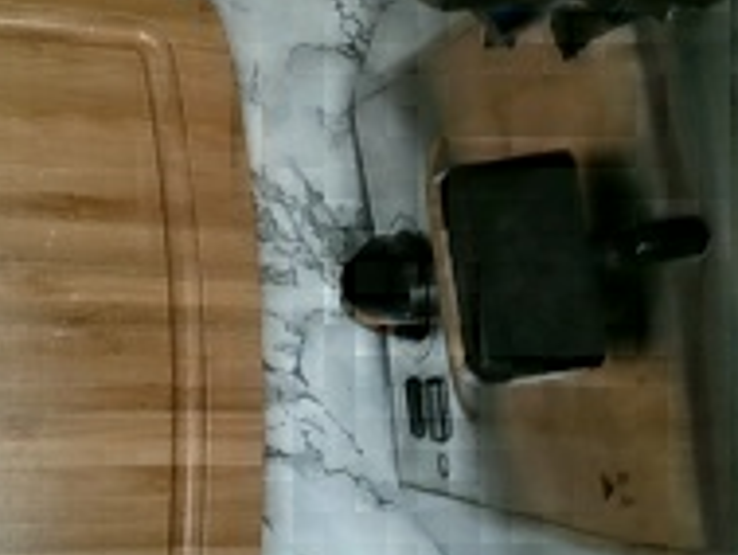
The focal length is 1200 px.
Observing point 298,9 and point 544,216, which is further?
point 298,9

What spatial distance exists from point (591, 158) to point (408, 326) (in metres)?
0.096

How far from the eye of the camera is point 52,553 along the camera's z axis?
12.46 inches

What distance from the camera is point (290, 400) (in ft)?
1.177

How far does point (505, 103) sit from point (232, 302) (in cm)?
11.4

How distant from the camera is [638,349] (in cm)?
22.0

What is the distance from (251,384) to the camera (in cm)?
33.7

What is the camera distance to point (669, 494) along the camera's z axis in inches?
8.56

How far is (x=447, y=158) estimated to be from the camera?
11.30 inches

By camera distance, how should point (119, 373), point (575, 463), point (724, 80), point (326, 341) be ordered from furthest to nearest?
point (326, 341) > point (119, 373) > point (575, 463) > point (724, 80)

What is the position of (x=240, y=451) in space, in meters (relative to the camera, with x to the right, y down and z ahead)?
(-0.036, 0.048, 0.334)

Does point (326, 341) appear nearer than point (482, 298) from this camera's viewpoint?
No

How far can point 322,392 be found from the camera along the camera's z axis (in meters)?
0.362

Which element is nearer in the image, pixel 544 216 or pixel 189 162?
pixel 544 216

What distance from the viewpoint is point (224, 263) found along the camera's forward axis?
337mm

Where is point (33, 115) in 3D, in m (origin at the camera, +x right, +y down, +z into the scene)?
(-0.091, -0.044, 0.323)

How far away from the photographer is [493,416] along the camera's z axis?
0.275 meters

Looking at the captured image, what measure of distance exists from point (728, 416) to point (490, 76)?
0.092 metres

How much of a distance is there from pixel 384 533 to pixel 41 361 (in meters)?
0.116

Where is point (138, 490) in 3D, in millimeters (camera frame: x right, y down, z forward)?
(-62, 57, 325)

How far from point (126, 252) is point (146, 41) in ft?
0.195

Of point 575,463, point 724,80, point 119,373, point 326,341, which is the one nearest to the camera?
point 724,80

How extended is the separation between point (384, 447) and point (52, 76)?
146 millimetres
